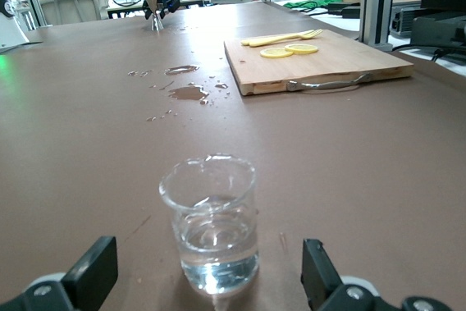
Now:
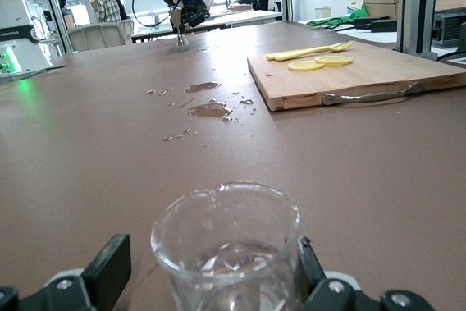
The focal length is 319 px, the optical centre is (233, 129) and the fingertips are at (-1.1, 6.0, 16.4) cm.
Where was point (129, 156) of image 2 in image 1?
[117, 134]
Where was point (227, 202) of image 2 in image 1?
[211, 168]
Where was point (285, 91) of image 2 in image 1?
[255, 78]
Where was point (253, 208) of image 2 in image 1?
[229, 173]
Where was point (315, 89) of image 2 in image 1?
[281, 77]
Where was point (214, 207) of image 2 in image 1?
[202, 171]
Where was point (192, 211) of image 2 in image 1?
[187, 173]
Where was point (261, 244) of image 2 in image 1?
[231, 197]
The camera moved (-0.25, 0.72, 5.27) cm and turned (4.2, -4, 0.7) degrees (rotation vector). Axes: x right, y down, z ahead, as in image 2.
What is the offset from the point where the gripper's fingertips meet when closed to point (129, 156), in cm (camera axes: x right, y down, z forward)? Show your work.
Same point in image 1: (117, 134)
Lens distortion: small, but the point shifts too little to triangulate reliably
Estimated depth: about 31.1 cm
Right of the camera = (x - centre x) * depth / focal length = (129 - 233) * 31.1 / 319 = -10.1 cm
Down from the camera = (y - centre y) * depth / focal length = (156 - 129) * 31.1 / 319 = 2.6 cm
From the fingertips = (right, down, depth) - fingertips = (-10.1, 2.6, 31.1) - (-1.1, 6.0, 16.4) = (-9.0, -3.4, 14.7) cm
Between the fingers? no
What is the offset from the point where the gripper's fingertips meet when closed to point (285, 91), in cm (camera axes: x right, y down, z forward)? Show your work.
Same point in image 1: (255, 78)
Lens distortion: small
Without the rotation = (255, 78) rotated by (-4.2, 4, -0.7) degrees = (277, 101)
Disparity in y = 101 - 91 = 10 px
Pixels from centre = 101 - 129 = -28 px
Depth = (focal length * move down - pixels from centre * move ahead) / disparity = (319 * 0.72 - (-28) * 5.27) / 10 = (229.68 - (-147.56)) / 10 = 377.24 / 10 = 37.7 cm
Right of the camera = (x - centre x) * depth / focal length = (285 - 233) * 37.7 / 319 = 6.1 cm
Down from the camera = (y - centre y) * depth / focal length = (91 - 129) * 37.7 / 319 = -4.5 cm
From the fingertips = (right, down, depth) - fingertips = (6.1, -4.5, 37.7) - (-1.1, 6.0, 16.4) = (7.2, -10.5, 21.3) cm
Between the fingers? no
